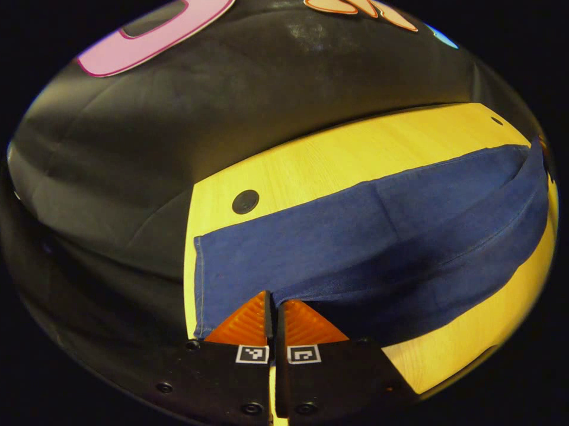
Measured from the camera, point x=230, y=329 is 0.081 m away.
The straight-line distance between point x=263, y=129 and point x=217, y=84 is 0.124 m.
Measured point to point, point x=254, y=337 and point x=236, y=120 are 0.328 m apart.
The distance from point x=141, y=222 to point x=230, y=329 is 0.440 m.
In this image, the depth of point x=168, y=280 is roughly 0.481 m.
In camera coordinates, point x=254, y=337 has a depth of 0.075 m.
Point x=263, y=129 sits 0.303 m from the camera.
